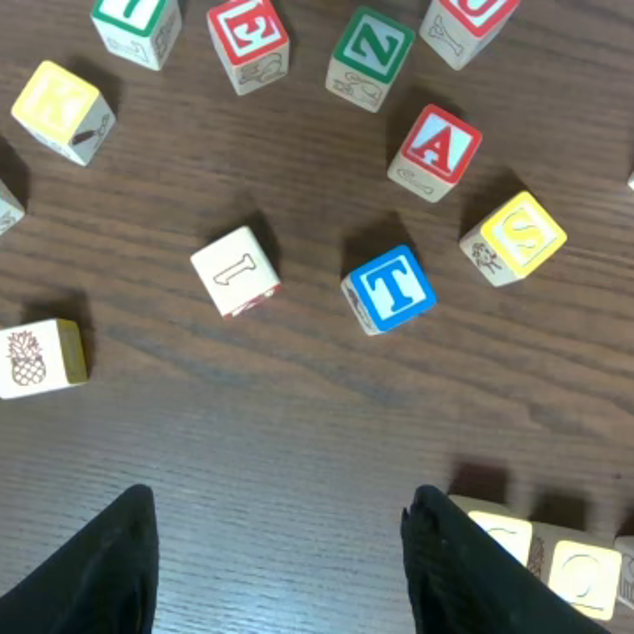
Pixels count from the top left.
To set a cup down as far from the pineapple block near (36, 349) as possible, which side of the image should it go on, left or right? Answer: right
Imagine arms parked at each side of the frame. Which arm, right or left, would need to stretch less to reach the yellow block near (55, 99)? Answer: left
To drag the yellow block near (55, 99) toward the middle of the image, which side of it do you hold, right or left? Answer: right
